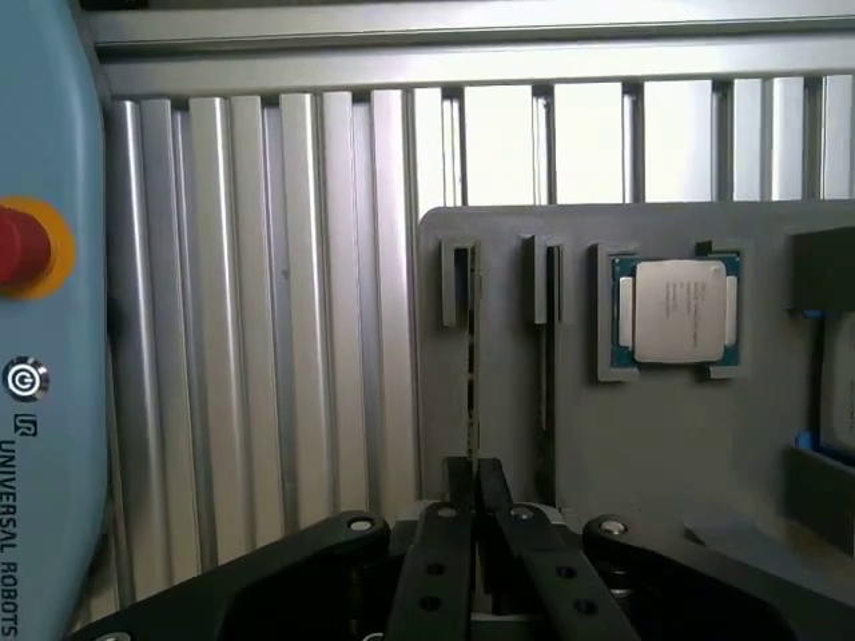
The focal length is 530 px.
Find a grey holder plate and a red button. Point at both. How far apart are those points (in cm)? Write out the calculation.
Grey holder plate: pixel (641, 453), depth ≈ 23.2 cm
Red button: pixel (22, 247), depth ≈ 17.7 cm
Difference in the image plane ≈ 24.7 cm
Depth difference = 23.2 − 17.7 = 5.5 cm
Total distance = √(difference in the image plane² + depth difference²) = √(24.7² + 5.5²) = 25.3 cm
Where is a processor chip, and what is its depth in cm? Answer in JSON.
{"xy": [676, 310], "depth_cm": 21.4}
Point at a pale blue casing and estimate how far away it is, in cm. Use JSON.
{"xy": [47, 132], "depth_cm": 19.0}
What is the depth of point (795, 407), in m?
0.230
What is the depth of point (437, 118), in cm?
23.2
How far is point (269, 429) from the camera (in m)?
0.240
